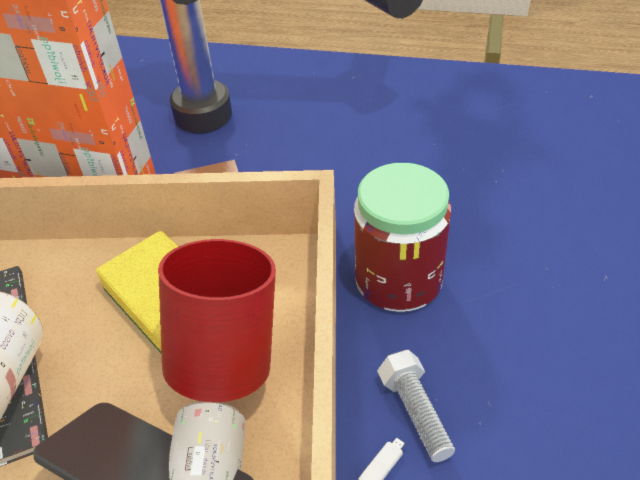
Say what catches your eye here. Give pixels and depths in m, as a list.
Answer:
- bolt [416, 402]: 0.544 m
- mug [214, 329]: 0.485 m

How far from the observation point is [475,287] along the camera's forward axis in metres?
0.649

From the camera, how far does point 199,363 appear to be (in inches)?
19.67

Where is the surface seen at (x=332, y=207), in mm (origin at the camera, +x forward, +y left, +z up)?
(623, -11, 29)

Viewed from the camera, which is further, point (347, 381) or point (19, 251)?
point (19, 251)

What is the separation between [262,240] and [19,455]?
28.7cm

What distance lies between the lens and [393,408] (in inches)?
22.35

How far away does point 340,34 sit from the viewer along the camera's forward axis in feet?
8.453

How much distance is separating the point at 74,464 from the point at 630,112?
69.4 centimetres

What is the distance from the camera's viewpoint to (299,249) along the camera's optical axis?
0.689 m

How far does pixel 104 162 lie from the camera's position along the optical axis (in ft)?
2.230

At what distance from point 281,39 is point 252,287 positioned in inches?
85.09

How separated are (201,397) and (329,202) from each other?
0.688 ft

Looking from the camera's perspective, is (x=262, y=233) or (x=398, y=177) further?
(x=262, y=233)

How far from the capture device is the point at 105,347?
619 mm

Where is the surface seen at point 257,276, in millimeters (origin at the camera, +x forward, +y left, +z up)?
(546, 48, -28)

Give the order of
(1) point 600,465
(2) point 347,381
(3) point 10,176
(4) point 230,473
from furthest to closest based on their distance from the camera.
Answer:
1. (3) point 10,176
2. (2) point 347,381
3. (1) point 600,465
4. (4) point 230,473

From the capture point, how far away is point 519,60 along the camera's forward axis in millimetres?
2405
